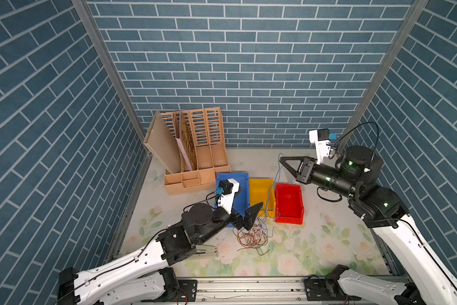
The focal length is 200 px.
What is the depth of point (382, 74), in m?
0.90
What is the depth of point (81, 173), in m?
0.72
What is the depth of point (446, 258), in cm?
63.8
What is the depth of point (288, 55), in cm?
85.5
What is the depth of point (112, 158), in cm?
91.1
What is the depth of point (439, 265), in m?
0.39
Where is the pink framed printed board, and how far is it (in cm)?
(184, 143), 90.4 cm
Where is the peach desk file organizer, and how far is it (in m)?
(195, 137), 1.161 m
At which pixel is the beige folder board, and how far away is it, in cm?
(159, 138), 99.0 cm
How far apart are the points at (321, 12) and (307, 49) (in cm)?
12.8
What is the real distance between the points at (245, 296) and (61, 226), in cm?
67.0
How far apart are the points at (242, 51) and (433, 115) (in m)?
0.73
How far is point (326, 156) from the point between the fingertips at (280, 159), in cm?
12.0
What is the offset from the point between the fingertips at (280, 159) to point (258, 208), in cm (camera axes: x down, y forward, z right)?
14.4, 1.3, -6.3
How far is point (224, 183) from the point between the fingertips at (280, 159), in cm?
18.0
